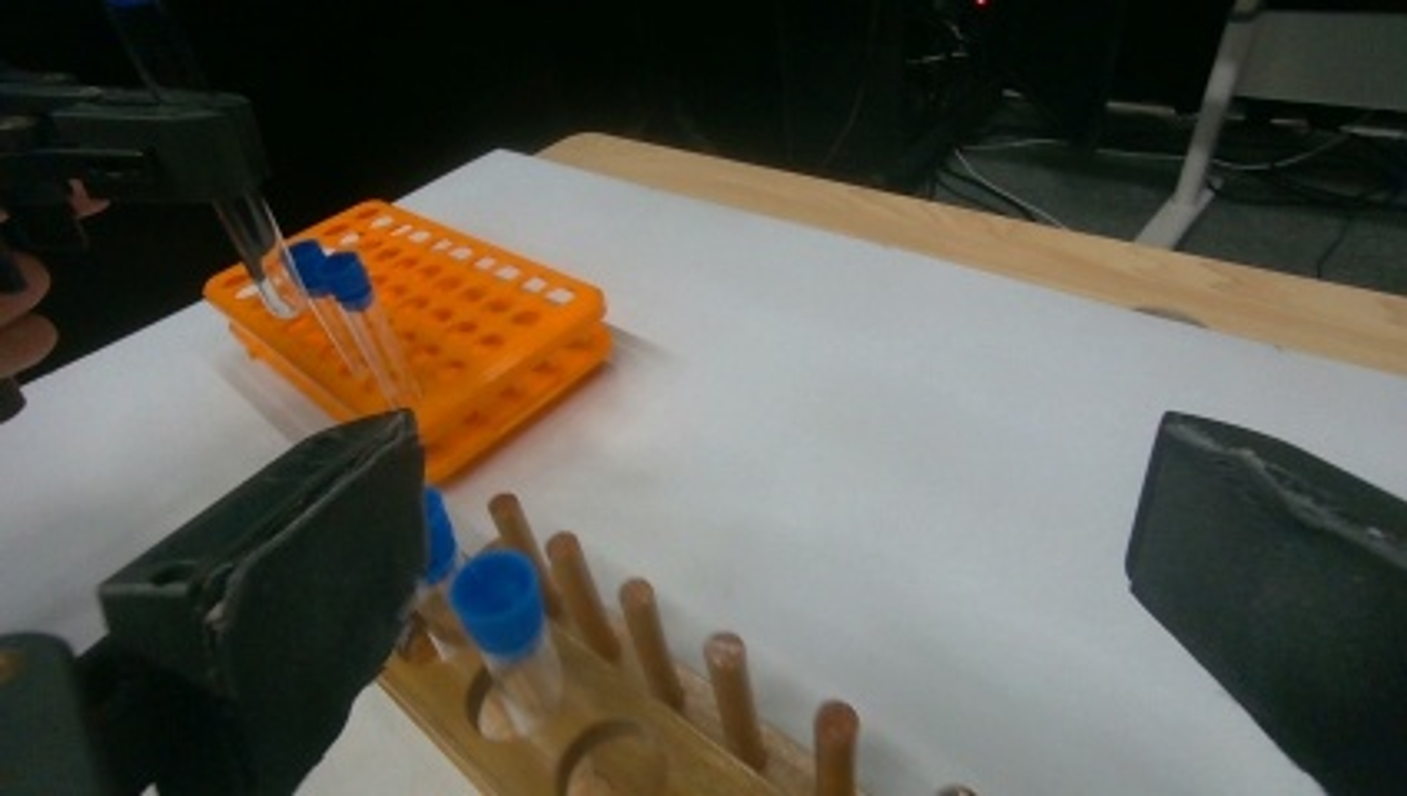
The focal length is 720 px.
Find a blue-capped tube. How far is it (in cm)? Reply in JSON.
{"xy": [343, 273], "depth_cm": 26.5}
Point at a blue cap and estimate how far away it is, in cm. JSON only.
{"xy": [496, 598], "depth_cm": 13.6}
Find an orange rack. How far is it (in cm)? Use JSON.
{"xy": [496, 320], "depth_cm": 35.3}
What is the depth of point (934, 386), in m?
0.341
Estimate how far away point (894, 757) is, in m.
0.220
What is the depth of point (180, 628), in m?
0.054
